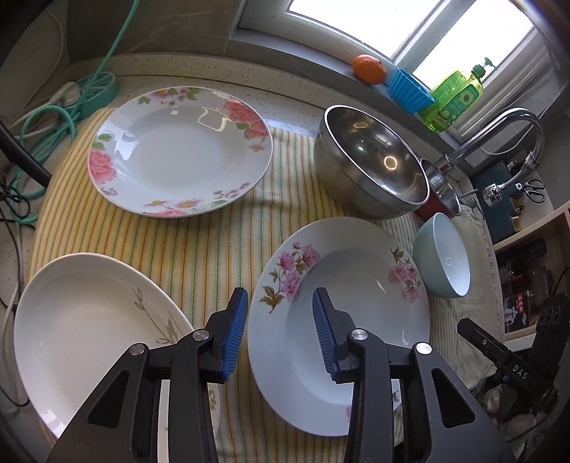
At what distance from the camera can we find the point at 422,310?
19.6cm

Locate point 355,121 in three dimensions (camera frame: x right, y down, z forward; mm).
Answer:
(91, -141, 231)

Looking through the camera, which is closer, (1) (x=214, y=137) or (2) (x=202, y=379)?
(2) (x=202, y=379)

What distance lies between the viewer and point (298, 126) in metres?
0.32

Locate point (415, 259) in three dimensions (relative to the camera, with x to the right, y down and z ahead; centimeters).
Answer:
(15.8, 2.7, 22.3)

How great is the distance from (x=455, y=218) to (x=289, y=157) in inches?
15.52

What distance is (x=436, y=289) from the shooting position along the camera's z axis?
7.62 inches

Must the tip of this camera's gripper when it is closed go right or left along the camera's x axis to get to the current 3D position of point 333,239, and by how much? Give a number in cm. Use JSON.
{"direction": "right", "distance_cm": 4.5}

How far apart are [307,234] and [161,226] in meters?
0.12

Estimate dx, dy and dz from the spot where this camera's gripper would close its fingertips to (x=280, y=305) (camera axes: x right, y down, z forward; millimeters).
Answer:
(0, 14, 20)

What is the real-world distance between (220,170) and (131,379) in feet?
0.61

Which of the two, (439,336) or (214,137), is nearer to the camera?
(214,137)

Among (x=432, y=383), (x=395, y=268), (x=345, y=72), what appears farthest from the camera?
(x=345, y=72)

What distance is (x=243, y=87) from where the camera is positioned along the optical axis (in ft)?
1.07

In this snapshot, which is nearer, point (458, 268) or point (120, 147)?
point (120, 147)

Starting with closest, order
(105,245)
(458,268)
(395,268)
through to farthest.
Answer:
1. (105,245)
2. (395,268)
3. (458,268)

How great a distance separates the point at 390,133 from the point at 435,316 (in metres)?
0.26

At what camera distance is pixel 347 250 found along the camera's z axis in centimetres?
19.3

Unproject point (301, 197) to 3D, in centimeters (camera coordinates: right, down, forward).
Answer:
(2.0, -4.0, 22.1)

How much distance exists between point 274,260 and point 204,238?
0.06 m

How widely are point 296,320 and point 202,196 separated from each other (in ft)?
0.40

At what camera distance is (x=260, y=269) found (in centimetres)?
17.7

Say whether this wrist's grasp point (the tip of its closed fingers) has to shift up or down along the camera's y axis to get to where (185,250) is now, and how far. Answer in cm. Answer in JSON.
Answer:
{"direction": "up", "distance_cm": 2.4}

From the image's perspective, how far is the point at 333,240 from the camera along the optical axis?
0.19 m

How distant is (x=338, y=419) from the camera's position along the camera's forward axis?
0.13 metres

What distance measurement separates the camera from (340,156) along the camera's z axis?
0.555 ft

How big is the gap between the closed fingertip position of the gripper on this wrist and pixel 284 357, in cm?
5.1
